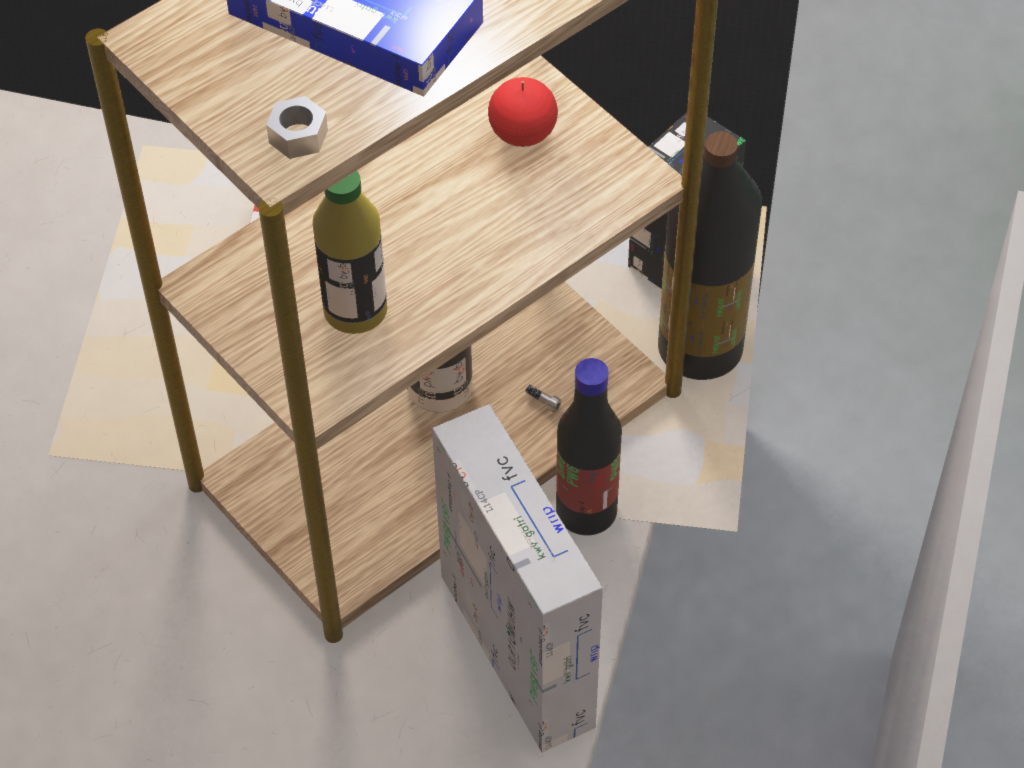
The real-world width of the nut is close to 4 cm.
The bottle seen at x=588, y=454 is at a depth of 207 cm.
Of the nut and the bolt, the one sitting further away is the bolt.
